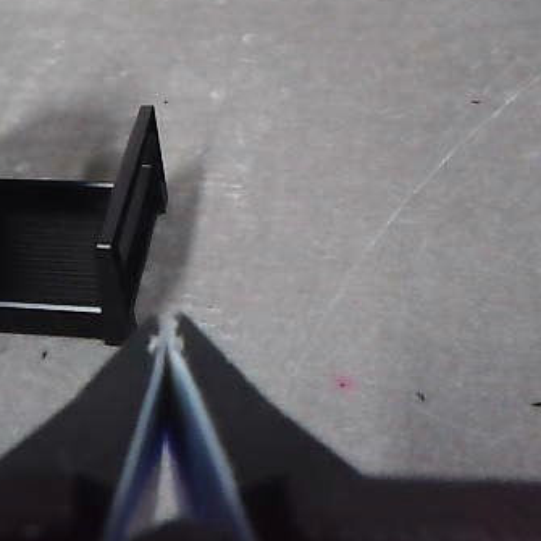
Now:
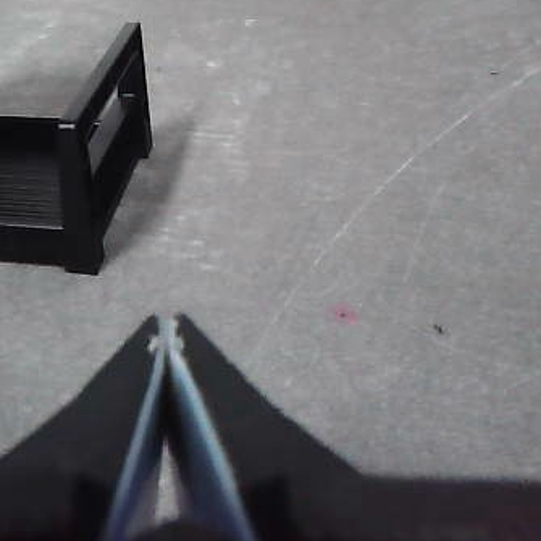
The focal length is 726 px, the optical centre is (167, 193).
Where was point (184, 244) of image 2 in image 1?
[205, 312]
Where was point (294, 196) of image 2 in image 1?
[297, 254]
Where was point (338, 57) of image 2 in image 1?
[332, 83]
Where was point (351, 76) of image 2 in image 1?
[344, 108]
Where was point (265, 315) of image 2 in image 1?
[278, 386]
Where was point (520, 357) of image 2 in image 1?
[487, 423]
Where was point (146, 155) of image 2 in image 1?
[163, 211]
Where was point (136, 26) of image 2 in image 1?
[150, 108]
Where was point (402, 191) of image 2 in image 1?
[392, 246]
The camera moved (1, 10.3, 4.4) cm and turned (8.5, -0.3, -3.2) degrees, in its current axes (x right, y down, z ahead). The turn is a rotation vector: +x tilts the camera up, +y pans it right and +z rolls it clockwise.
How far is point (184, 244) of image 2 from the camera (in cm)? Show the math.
Same point in image 1: (205, 312)
Lens distortion: small
Without the rotation = (205, 312) rotated by (-8.5, 0.3, 3.2) degrees = (200, 428)
Parallax in y = 428 − 244 = 184 px
Pixels from centre = 428 − 193 = 235 px
Depth = (focal length × move down − pixels from centre × move ahead) ÷ parallax = (726 × 10.3 − 235 × 4.4) ÷ 184 = (7477.8 − 1034) ÷ 184 = 6443.8 ÷ 184 = 35.0 cm
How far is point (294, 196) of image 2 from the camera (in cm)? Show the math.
Same point in image 1: (297, 254)
Lens distortion: small
Without the rotation = (297, 254) rotated by (-8.5, 0.3, 3.2) degrees = (297, 372)
Parallax in y = 372 − 196 = 176 px
Pixels from centre = 372 − 193 = 179 px
Depth = (focal length × move down − pixels from centre × move ahead) ÷ parallax = (726 × 10.3 − 179 × 4.4) ÷ 176 = (7477.8 − 787.6) ÷ 176 = 6690.2 ÷ 176 = 38.0 cm
